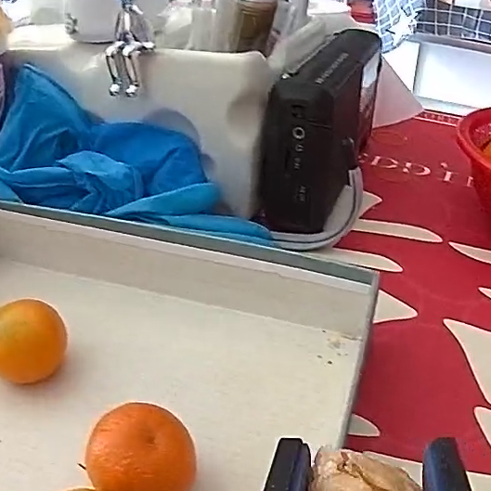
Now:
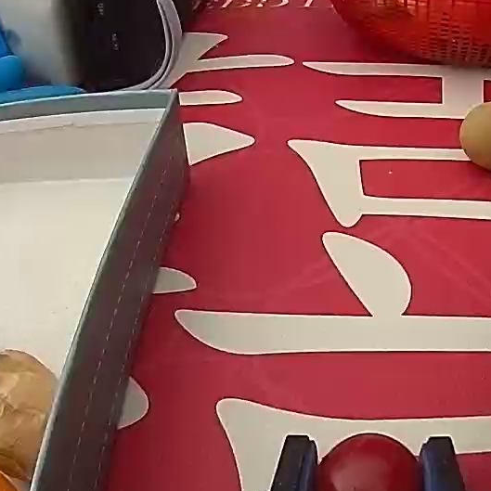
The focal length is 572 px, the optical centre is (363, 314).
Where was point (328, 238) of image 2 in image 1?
[478, 411]
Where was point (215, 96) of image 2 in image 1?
[380, 262]
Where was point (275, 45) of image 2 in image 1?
[424, 219]
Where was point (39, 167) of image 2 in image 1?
[237, 298]
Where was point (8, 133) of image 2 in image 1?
[217, 262]
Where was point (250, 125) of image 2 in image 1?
[411, 297]
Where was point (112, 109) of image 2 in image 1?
[320, 272]
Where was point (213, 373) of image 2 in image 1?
out of view
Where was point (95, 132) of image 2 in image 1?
[299, 285]
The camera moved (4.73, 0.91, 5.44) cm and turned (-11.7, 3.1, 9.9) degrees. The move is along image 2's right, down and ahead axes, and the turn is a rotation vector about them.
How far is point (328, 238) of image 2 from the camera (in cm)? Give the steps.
Same point in image 1: (478, 411)
Lens distortion: small
Corrected for the turn = (478, 411) rotated by (11.7, -3.1, -9.9) degrees = (450, 275)
Parallax in x = 450 - 328 = 122 px
Pixels from centre = 450 - 363 = 87 px
Depth = (focal length × move right - pixels from centre × move ahead) / parallax = (572 × 4.73 - 87 × 5.44) / 122 = (2705.56 - 473.28) / 122 = 2232.28 / 122 = 18.3 cm
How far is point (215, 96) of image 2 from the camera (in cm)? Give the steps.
Same point in image 1: (380, 262)
Lens distortion: too large to triangulate
Depth by eye ≈ 23.3 cm
